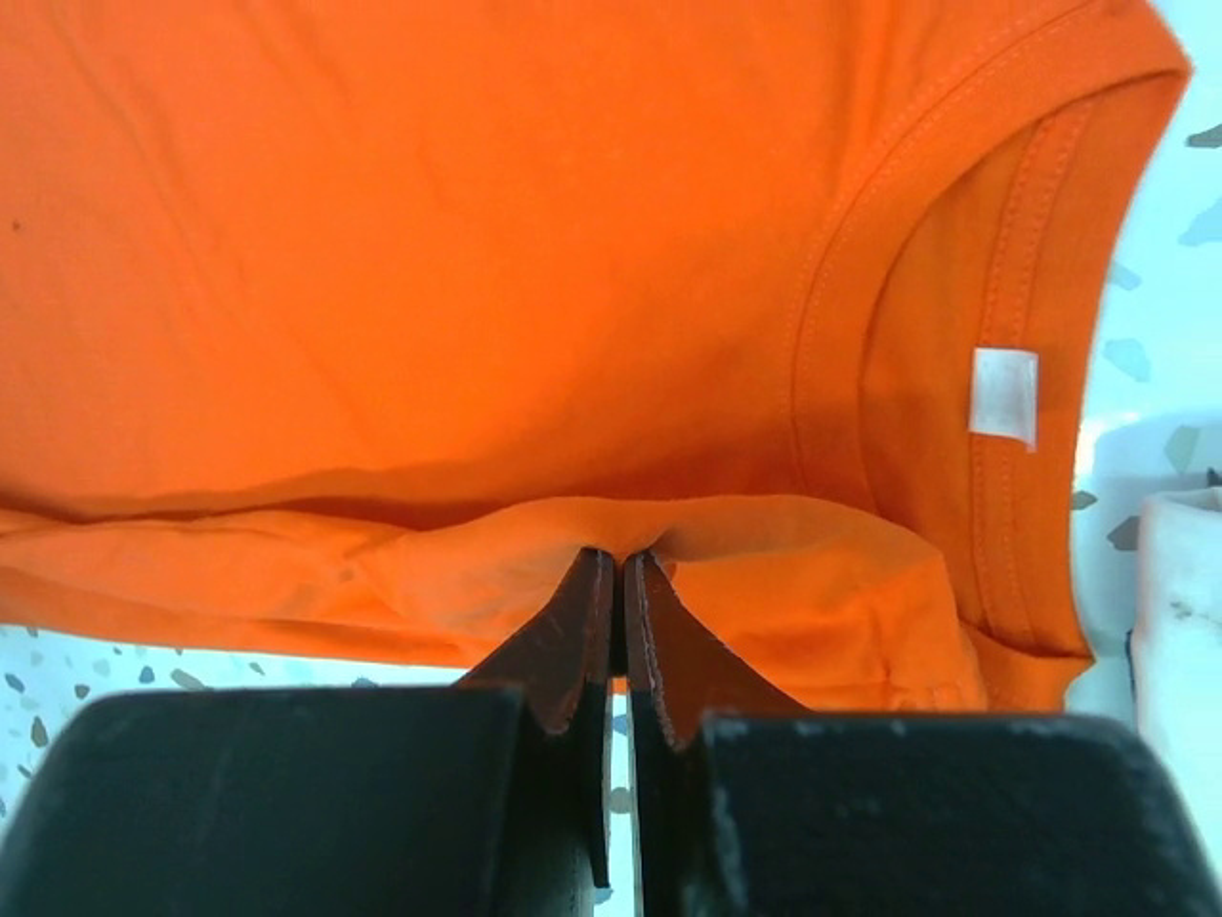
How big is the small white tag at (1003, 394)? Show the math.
Real span ≈ 2.5 cm
Opposite edges: (1002, 437), (1006, 351)
Span in pixels = sqrt((1006 - 1002)^2 + (437 - 351)^2) = 86 px
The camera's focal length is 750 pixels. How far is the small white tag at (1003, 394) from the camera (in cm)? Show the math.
Depth = focal length * real span / span in pixels = 750 * 2.5 / 86 = 21.8 cm
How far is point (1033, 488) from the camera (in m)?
0.23
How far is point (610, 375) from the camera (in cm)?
26.3
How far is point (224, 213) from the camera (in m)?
0.29
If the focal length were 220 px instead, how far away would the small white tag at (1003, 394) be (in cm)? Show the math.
Depth = focal length * real span / span in pixels = 220 * 2.5 / 86 = 6.4 cm
